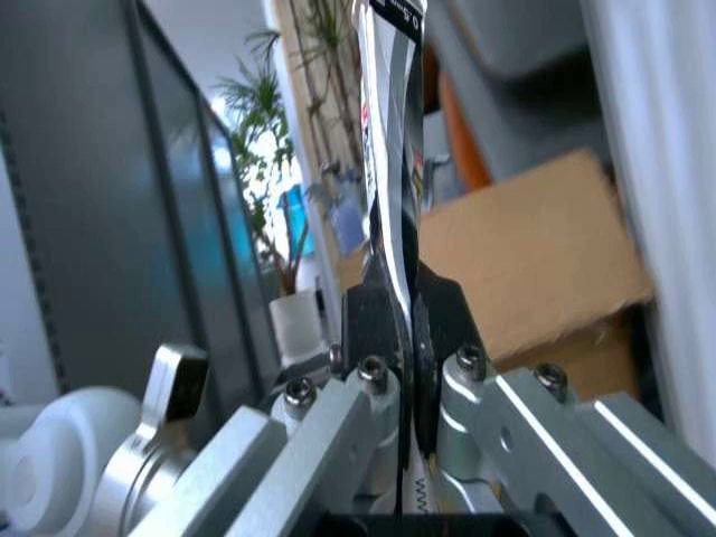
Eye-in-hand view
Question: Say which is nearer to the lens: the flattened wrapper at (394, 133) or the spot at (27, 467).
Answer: the flattened wrapper at (394, 133)

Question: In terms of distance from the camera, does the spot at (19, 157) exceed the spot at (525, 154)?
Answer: no

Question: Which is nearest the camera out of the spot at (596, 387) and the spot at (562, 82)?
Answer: the spot at (596, 387)

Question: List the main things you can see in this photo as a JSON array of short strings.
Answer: ["robot gripper", "shiny wrapper", "cardboard box", "potted plant", "dark grey panels", "metal clamp lever"]

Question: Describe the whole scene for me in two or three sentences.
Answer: A metal gripper with black fingertips is holding a shiny, crumpled wrapper upright in the middle of the view. The background is blurry and tilted, with a cardboard box on the right and a leafy plant in a pale pot on the left. Large dark grey panels fill much of the left side.

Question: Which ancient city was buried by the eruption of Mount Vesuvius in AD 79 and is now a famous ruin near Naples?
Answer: Pompeii

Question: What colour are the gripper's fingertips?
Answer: The gripper's fingertips are black.

